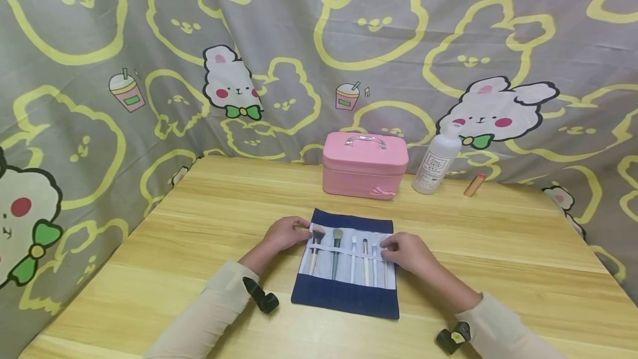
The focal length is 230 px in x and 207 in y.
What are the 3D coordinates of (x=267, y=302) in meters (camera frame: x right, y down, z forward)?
(-0.084, 0.220, 0.375)

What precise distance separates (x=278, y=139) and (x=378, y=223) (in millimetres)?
365

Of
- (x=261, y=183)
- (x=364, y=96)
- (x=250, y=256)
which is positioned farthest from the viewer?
(x=261, y=183)

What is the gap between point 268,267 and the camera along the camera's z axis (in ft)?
1.531

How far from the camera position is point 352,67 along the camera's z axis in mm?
481

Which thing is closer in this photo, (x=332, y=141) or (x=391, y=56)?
(x=391, y=56)

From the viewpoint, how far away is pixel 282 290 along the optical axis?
0.427 meters

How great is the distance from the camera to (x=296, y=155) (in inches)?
27.01

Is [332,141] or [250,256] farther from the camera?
[332,141]

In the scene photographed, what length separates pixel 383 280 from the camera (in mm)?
441

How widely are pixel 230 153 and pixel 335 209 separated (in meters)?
0.395

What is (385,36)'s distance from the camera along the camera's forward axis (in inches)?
17.24

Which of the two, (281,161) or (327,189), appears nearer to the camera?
(327,189)

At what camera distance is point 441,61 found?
45.7 centimetres

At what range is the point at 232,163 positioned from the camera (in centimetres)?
71.6

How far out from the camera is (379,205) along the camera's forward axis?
58.7 centimetres

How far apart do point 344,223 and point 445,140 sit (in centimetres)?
30.5

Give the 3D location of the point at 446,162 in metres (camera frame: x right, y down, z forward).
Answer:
(0.294, -0.045, 0.537)

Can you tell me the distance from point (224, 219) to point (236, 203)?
0.059 metres

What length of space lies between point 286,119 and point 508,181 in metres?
0.629

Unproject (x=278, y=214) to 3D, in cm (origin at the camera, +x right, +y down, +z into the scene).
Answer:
(-10.1, 9.3, 57.3)

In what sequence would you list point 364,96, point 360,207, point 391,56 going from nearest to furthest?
point 391,56, point 364,96, point 360,207

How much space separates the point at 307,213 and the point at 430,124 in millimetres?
383
